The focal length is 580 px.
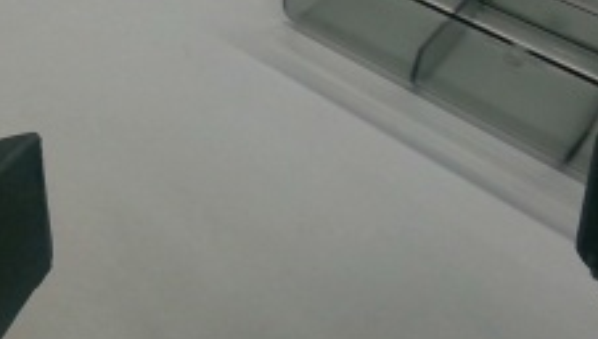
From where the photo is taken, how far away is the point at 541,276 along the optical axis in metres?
0.185

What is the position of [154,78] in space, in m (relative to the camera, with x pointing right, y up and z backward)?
(-0.057, 0.036, -0.223)

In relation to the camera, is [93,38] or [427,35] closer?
[427,35]

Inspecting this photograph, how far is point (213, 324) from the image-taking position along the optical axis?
16.8 centimetres

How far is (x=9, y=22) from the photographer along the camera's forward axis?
238 millimetres

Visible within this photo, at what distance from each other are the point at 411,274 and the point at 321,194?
3.8 cm

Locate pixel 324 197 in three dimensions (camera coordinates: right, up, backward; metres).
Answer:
(0.008, -0.009, -0.196)

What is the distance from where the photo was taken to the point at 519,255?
18.9 cm

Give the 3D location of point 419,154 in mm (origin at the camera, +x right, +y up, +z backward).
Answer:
(43, 6, -209)

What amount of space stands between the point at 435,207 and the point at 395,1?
70 millimetres

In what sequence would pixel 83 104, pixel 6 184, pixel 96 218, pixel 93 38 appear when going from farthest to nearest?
pixel 93 38 → pixel 83 104 → pixel 96 218 → pixel 6 184

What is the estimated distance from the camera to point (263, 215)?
0.190m

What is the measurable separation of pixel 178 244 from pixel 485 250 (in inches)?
3.81

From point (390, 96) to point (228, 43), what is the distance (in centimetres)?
7.1

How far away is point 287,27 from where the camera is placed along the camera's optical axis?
0.806ft

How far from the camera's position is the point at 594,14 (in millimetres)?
254

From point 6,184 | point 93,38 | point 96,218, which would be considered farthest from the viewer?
point 93,38

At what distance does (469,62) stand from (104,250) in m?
0.133

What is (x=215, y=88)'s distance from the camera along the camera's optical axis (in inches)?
8.75

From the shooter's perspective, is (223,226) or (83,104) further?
(83,104)

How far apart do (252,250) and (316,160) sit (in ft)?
0.137

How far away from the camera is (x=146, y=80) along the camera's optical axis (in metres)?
0.222

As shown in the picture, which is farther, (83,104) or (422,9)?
(83,104)
